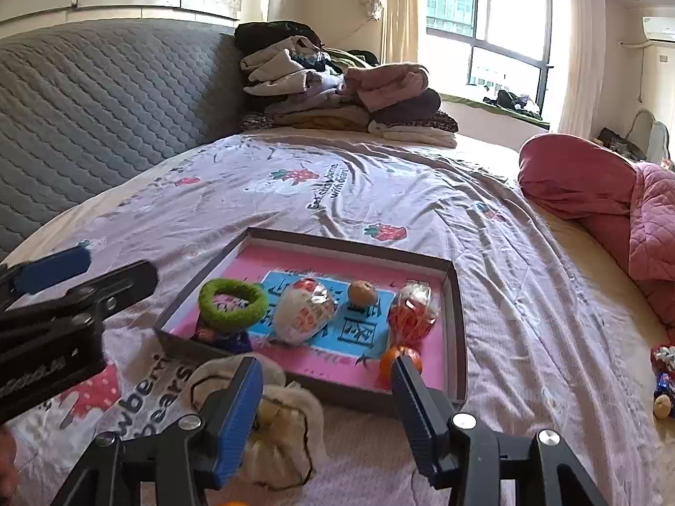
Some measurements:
If this picture were rotated 180 degrees, would the red packet near (414, 315) end up to the right or left of the wrapped white bun? -> left
Which of the wrapped white bun or the red packet near (414, 315) does not have the other one to its right, from the camera's view? -> the red packet
